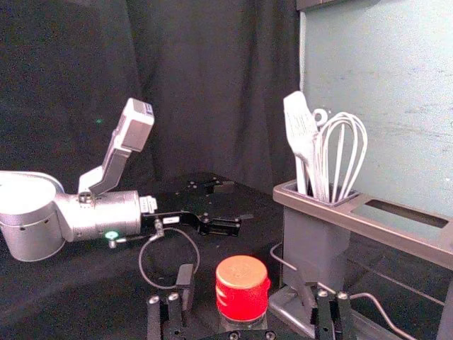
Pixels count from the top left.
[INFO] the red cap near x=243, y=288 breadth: 3.0 cm.
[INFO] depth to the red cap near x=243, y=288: 14.5 cm.
